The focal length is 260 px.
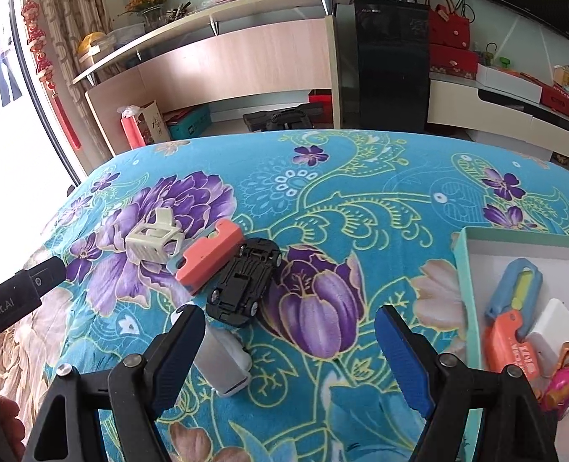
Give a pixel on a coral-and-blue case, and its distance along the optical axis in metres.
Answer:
[209,259], 0.198 metres

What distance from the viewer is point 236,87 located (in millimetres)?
1279

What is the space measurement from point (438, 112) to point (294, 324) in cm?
126.7

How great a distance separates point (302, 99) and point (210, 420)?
1570 mm

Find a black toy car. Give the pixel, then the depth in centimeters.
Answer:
(244, 283), 17.0 centimeters

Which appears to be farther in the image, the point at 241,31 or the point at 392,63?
the point at 241,31

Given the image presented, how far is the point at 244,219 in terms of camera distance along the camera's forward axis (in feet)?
0.81

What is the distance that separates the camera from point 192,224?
26.0 cm

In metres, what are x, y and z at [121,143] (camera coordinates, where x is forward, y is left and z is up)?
(1.208, 0.940, 0.512)

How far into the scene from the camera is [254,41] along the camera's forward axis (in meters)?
1.05

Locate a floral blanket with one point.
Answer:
(330,170)

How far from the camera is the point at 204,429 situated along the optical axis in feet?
0.40

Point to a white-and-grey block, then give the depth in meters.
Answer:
[225,365], 0.121 meters

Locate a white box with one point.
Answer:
(551, 328)

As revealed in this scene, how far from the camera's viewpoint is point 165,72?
1.23 meters

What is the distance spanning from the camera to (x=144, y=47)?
45.15 inches

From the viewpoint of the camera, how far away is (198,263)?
7.58 inches

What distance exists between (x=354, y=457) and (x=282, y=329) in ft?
0.33

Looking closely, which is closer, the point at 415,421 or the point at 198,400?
the point at 415,421

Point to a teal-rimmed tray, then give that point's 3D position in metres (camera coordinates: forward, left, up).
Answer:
(468,287), at (0.137, -0.122, -0.037)

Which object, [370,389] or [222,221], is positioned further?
[222,221]

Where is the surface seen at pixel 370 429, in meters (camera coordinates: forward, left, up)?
(0.109, -0.049, -0.115)

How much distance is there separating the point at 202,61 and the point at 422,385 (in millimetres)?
1582
